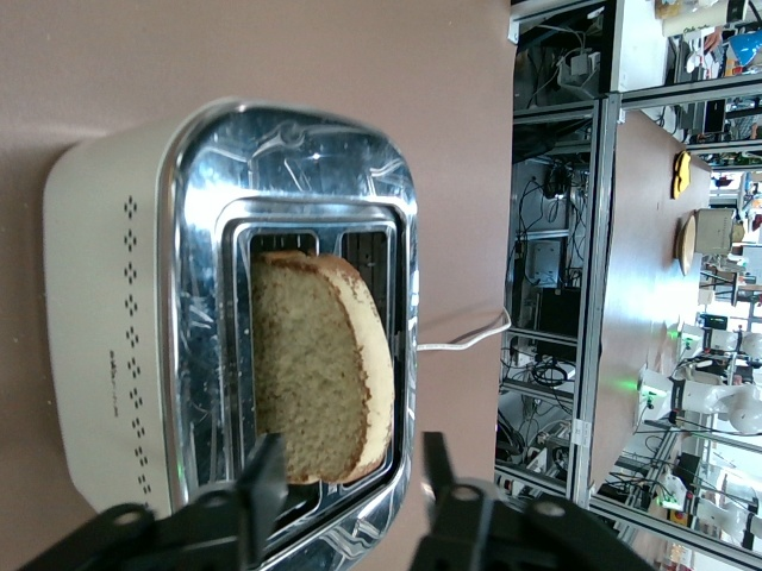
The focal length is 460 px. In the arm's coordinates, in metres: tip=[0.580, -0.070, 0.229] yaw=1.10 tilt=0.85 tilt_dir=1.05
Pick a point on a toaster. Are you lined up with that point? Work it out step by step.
Toaster: pixel (113, 321)
Spot straight below the gripper: (257, 410)
Gap right in the image ≈ -0.037 m
Gap up in the image ≈ 0.040 m
Image right, in the arm's axes = (cos(yaw), sin(yaw)) = (cos(1.10), sin(1.10)) = (0.454, 0.891)
Image up, in the arm's axes = (-sin(yaw), cos(yaw)) = (-0.891, 0.454)
Move = gap right × image right + gap up × image up = -0.037 × (0.454, 0.891) + 0.040 × (-0.891, 0.454) = (-0.052, -0.015) m
Target = tip + move = (0.580, -0.070) + (-0.052, -0.015) = (0.528, -0.085) m
Length of the move = √((-0.052)² + (-0.015)²) = 0.054 m
Lined up (within 0.02 m)? 0.054 ≥ 0.02, so no
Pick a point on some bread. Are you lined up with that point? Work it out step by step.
Bread: pixel (316, 369)
Spot straight below the gripper: (257, 410)
Gap right in the image ≈ 0.013 m
Gap up in the image ≈ 0.021 m
Image right, in the arm's axes = (cos(yaw), sin(yaw)) = (cos(1.10), sin(1.10)) = (0.454, 0.891)
Image up, in the arm's axes = (-sin(yaw), cos(yaw)) = (-0.891, 0.454)
Move = gap right × image right + gap up × image up = 0.013 × (0.454, 0.891) + 0.021 × (-0.891, 0.454) = (-0.013, 0.021) m
Target = tip + move = (0.580, -0.070) + (-0.013, 0.021) = (0.567, -0.049) m
Length of the move = √((-0.013)² + 0.021²) = 0.025 m
Lined up (within 0.02 m)? 0.025 ≥ 0.02, so no
